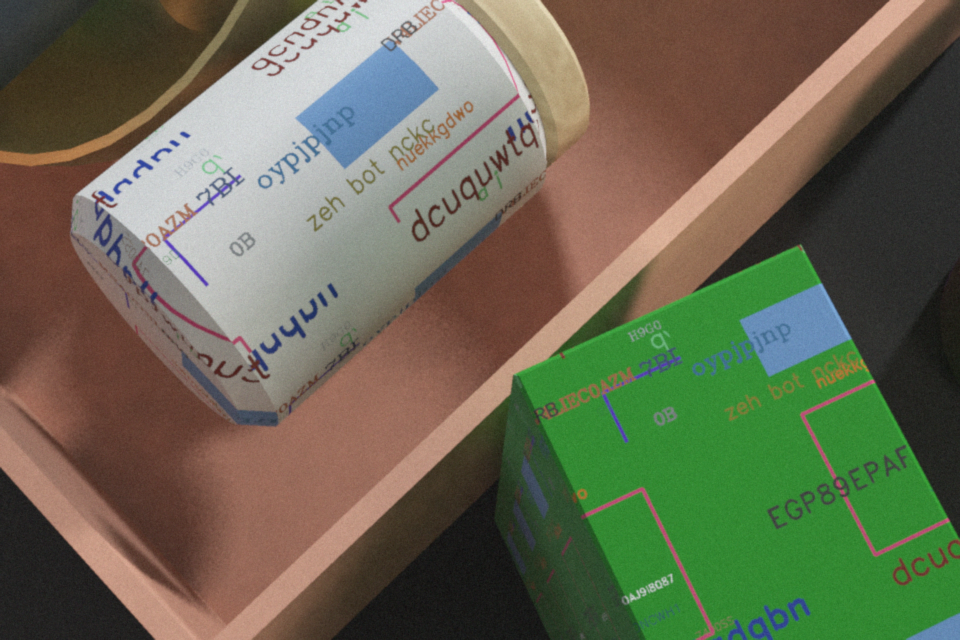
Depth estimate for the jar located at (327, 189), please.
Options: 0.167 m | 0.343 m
0.343 m
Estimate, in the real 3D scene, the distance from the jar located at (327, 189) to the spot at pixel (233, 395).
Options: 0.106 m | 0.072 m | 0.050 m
0.050 m
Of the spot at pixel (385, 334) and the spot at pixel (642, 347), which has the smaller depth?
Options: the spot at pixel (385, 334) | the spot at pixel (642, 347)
the spot at pixel (642, 347)
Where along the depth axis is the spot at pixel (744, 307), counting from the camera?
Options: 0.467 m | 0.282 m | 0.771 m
0.282 m
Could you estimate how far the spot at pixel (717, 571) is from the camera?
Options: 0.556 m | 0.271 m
0.271 m
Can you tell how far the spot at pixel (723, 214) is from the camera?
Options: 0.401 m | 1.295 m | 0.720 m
0.401 m
